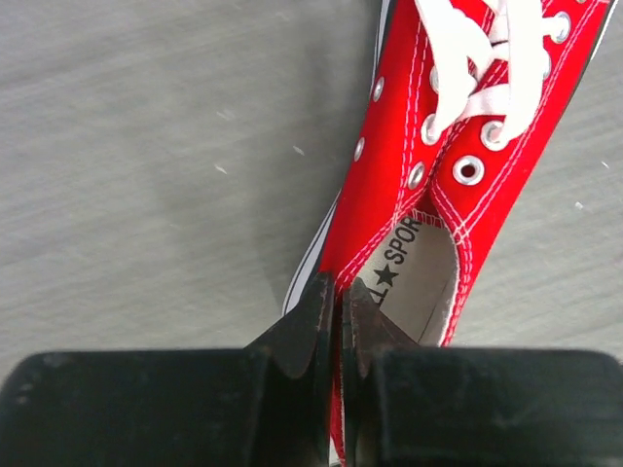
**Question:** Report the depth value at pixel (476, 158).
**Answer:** Somewhere near 144mm.

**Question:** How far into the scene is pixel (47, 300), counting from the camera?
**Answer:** Estimated at 194mm.

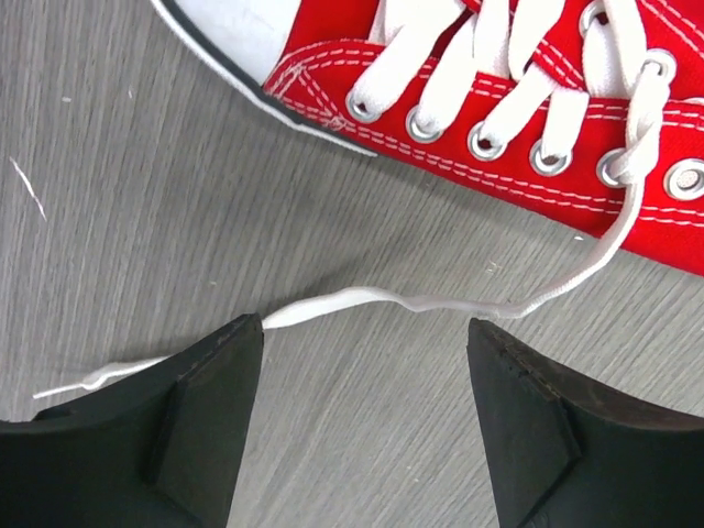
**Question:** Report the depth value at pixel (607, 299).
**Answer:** Somewhere near 185mm.

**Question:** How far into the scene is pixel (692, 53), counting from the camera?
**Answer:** Estimated at 99mm.

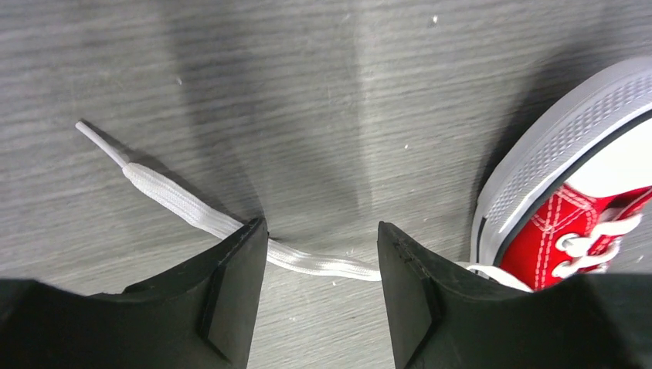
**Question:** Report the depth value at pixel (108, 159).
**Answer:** Somewhere near 118mm.

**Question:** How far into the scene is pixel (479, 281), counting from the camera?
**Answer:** Estimated at 78mm.

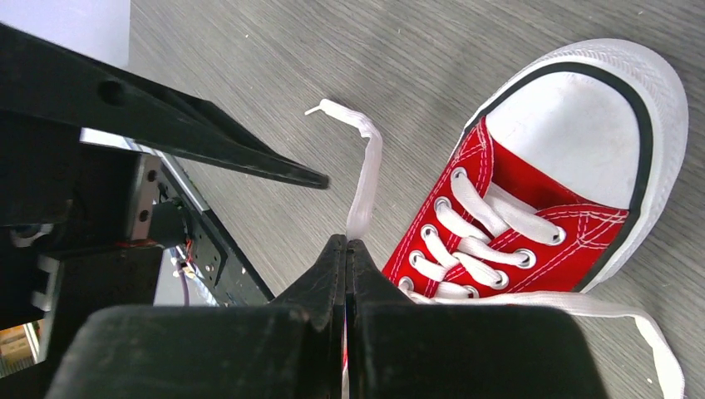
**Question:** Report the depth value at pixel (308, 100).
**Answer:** Somewhere near 292mm.

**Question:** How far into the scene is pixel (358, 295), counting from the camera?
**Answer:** Estimated at 82mm.

